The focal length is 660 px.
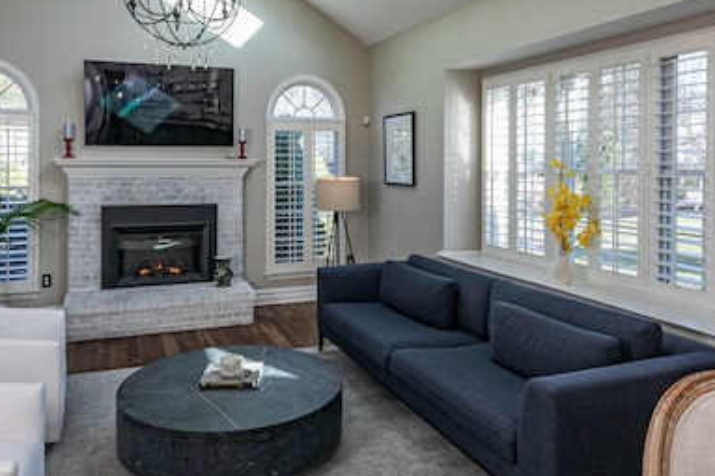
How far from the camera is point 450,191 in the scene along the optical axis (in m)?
5.79

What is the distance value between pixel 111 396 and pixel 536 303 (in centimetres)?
278

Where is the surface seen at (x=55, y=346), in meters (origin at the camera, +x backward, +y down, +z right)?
(-3.39, 0.56, -1.55)

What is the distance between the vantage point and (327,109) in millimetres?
7315

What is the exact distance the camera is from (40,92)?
615 cm

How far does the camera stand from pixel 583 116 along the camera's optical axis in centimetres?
452

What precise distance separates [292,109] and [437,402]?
15.0 feet

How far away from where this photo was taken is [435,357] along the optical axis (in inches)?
144

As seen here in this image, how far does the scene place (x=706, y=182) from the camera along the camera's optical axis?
11.7 feet

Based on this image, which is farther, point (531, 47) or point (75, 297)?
point (75, 297)

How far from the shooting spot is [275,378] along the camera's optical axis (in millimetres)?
3559

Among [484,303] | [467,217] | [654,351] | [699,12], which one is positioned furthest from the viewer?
[467,217]

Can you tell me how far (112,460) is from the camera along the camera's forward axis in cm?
338

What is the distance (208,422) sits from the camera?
2.98m

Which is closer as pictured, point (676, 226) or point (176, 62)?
point (676, 226)

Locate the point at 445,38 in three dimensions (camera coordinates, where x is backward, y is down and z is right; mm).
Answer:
(-5622, -1684, 738)

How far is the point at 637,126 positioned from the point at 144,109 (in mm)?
4519

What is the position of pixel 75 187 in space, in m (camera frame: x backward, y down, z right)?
(-6.25, -0.47, -2.66)

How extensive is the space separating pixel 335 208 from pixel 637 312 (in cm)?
342

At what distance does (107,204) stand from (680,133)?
498 centimetres

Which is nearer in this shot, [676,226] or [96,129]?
[676,226]

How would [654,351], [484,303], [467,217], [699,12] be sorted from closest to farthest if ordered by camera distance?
[654,351] < [699,12] < [484,303] < [467,217]

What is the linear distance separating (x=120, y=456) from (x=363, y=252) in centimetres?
460
